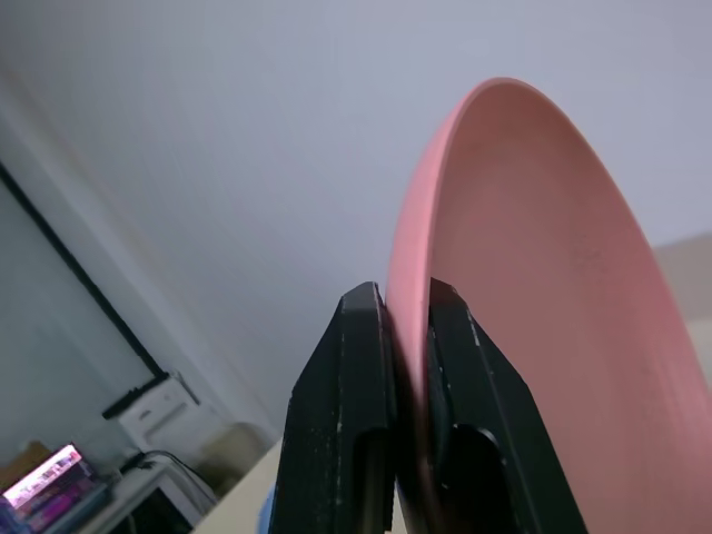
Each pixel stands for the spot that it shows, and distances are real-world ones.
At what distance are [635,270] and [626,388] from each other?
5.4 centimetres

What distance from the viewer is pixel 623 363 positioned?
192 millimetres

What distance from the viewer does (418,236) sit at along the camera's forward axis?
77mm

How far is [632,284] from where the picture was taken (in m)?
0.20

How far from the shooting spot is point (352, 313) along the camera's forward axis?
74mm

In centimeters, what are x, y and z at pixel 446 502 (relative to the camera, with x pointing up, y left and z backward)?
(-3.4, -1.4, -6.2)

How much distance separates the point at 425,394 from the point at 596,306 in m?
0.16

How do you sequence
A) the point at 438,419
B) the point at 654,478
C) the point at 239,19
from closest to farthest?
the point at 438,419, the point at 654,478, the point at 239,19

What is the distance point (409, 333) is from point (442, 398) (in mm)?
12

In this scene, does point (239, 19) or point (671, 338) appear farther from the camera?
point (239, 19)

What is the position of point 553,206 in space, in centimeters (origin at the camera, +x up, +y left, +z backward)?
(2.5, -8.5, -18.3)

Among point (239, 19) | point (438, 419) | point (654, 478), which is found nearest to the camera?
point (438, 419)

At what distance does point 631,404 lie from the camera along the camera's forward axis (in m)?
0.18

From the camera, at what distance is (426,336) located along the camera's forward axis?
0.07 metres

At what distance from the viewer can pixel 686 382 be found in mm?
191

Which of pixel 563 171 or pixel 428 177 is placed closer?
pixel 428 177

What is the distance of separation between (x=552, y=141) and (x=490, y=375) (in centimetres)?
13.6

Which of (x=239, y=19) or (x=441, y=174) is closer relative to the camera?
(x=441, y=174)

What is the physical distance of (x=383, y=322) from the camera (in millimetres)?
74

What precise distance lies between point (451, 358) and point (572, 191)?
0.502 ft

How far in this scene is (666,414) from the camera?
18.6 centimetres

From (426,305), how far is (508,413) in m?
0.02

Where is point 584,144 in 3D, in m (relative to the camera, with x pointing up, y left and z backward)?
(0.050, -0.096, -0.179)
